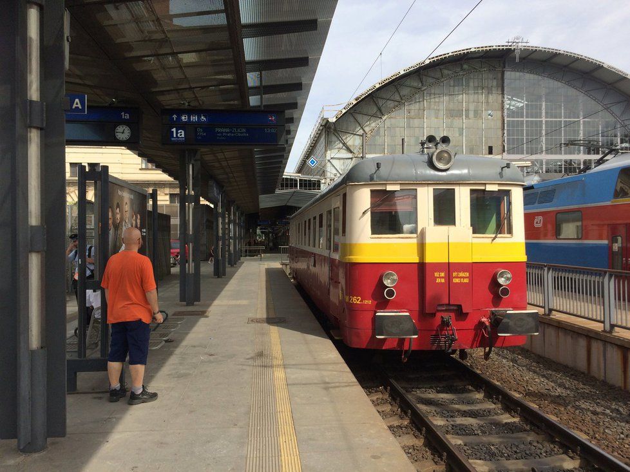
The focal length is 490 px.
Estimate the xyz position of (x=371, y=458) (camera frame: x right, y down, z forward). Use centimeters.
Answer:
(41, 163, 355)

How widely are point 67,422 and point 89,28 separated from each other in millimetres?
5130

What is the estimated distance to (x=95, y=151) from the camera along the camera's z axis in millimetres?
31625

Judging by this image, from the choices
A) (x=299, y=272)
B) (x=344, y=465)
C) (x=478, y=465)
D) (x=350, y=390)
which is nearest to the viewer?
(x=344, y=465)

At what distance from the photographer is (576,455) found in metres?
4.28

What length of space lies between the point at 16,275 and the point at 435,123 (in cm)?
4252

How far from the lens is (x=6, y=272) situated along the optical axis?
3445 millimetres

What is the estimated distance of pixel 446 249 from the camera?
603 cm

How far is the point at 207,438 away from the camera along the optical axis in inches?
154

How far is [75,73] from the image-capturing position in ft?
27.2

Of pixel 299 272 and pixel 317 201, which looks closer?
pixel 317 201

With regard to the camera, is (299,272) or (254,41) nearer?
(254,41)

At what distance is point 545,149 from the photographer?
41062 millimetres

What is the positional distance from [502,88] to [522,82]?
1838 millimetres

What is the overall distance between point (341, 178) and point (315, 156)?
41.4 metres

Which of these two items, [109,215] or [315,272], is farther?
[315,272]

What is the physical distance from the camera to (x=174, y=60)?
316 inches

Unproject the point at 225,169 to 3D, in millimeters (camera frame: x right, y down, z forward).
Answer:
(-3062, -2283, 16578)

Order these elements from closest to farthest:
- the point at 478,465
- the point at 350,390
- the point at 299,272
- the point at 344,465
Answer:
the point at 344,465, the point at 478,465, the point at 350,390, the point at 299,272

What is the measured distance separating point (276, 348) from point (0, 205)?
4.38 metres

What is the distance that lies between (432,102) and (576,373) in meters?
38.5

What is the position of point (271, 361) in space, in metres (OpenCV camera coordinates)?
(-0.56, 1.63, 6.31)

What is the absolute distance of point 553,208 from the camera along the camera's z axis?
489 inches
